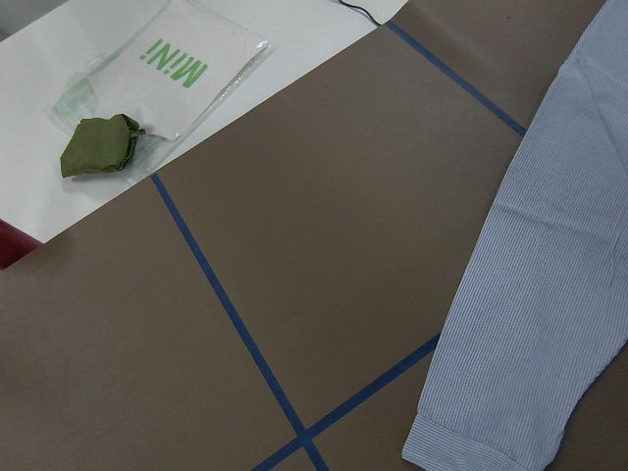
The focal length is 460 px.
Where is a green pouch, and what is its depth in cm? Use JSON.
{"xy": [98, 147], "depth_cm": 76.0}
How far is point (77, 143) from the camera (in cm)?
78.3
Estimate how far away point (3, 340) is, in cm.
55.9
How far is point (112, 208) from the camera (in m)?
0.614
